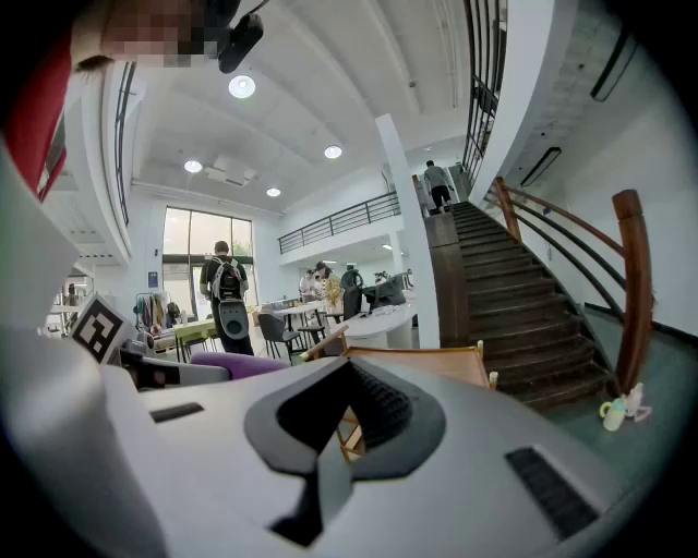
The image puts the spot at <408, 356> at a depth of 0.62 metres.
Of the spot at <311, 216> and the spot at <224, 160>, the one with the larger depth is the spot at <311, 216>.
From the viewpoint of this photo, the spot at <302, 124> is 3.22 metres away.
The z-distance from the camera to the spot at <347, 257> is 5.59 metres.
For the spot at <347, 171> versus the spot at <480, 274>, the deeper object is the spot at <347, 171>.
